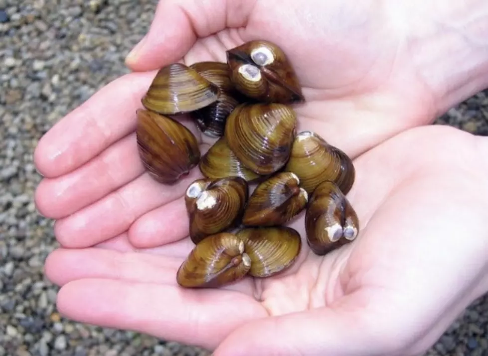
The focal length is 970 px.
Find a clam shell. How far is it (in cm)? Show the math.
Pixel: (179, 91)
Edge pixels: (143, 97), (218, 88)
Size in the image = √((218 - 143)² + (97 - 88)²) = 76 px
Physical size ≈ 2.5 cm
Depth = focal length × physical size / size in the image = 970 × 2.5 / 76 = 31.9 cm
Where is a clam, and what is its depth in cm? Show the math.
Pixel: (264, 72)
Edge pixels: (229, 50), (304, 100)
Size in the image = √((304 - 229)² + (100 - 50)²) = 90 px
Physical size ≈ 3.1 cm
Depth = focal length × physical size / size in the image = 970 × 3.1 / 90 = 33.4 cm
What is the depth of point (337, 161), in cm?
32.4
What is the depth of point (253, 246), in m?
0.317
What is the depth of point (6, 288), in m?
0.416
